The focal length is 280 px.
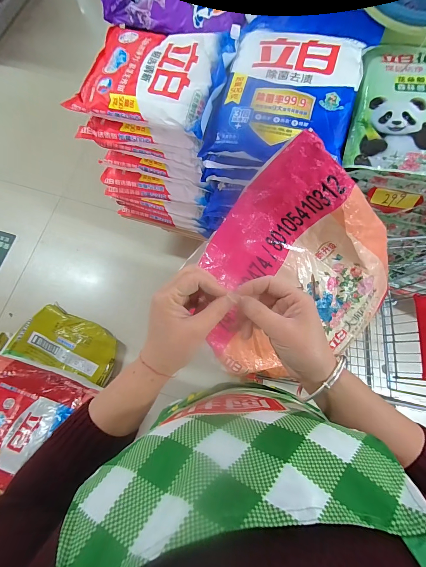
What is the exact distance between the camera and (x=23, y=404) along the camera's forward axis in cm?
107.0

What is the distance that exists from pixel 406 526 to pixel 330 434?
0.065 m

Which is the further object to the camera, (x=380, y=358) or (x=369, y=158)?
(x=380, y=358)

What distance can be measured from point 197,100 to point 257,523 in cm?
83.9

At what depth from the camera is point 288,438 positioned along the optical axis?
0.214m

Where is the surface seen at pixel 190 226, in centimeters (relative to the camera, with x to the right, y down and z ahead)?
(-9.3, -23.5, 115.0)

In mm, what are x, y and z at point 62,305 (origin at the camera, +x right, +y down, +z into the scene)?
(-725, 107, 1347)

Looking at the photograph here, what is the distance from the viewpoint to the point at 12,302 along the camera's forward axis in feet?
4.438

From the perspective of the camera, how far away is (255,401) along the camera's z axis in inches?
12.06

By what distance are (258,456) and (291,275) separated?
1.205 ft

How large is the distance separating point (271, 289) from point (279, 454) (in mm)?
152

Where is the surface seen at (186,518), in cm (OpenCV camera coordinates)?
(-1.5, 13.4, 16.0)

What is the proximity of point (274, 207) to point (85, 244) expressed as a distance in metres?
1.230

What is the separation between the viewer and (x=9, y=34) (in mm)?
1802

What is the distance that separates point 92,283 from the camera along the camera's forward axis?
55.05 inches

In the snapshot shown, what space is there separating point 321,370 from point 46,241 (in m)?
1.545

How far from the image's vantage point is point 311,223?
49.6 centimetres

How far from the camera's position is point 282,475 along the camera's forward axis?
0.603 ft

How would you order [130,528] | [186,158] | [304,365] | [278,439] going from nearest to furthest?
[130,528] → [278,439] → [304,365] → [186,158]

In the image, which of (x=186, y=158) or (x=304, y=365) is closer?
(x=304, y=365)

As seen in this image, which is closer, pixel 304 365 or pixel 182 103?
pixel 304 365

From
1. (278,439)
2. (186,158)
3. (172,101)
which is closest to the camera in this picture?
(278,439)

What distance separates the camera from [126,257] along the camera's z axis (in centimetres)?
144.9
